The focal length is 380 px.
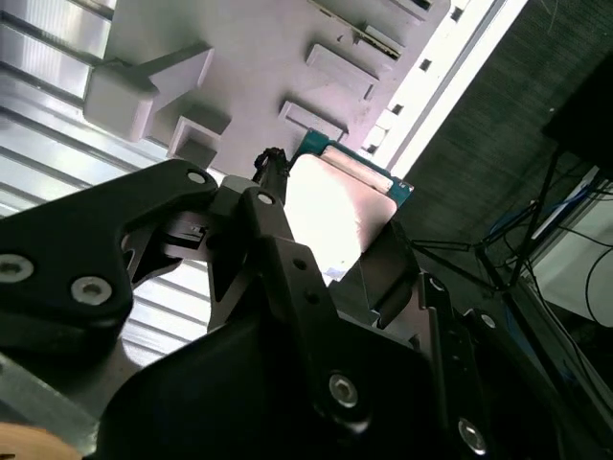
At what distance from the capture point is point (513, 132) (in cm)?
115.4

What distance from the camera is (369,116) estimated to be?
315mm

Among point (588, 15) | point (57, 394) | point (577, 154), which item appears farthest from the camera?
point (577, 154)

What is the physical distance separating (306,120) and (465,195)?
3.620 feet

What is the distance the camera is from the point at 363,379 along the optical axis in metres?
0.067

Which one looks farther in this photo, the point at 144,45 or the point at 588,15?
the point at 588,15

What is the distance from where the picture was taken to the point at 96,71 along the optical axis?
173 mm

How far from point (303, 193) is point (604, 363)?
2020 millimetres

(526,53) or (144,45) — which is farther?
(526,53)

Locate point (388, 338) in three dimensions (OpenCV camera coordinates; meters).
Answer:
(0.020, 0.027, 0.090)

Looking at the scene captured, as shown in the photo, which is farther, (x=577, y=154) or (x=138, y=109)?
(x=577, y=154)

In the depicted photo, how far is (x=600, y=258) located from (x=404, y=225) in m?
0.638

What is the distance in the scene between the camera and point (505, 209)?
4.256ft

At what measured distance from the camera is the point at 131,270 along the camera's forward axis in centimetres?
9.1

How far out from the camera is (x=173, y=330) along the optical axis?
46.6cm

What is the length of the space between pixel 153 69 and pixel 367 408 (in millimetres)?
202

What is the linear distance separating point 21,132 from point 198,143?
0.165 metres

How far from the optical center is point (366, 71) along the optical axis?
11.57 inches

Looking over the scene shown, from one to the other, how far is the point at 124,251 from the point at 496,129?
4.176 feet

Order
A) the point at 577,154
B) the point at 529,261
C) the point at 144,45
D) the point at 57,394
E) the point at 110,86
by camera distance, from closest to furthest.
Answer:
1. the point at 57,394
2. the point at 110,86
3. the point at 144,45
4. the point at 577,154
5. the point at 529,261

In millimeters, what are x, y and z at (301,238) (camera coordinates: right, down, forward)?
(-2, 4, 150)

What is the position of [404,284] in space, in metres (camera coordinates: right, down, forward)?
(0.033, 0.019, 0.127)

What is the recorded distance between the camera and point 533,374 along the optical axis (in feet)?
0.322
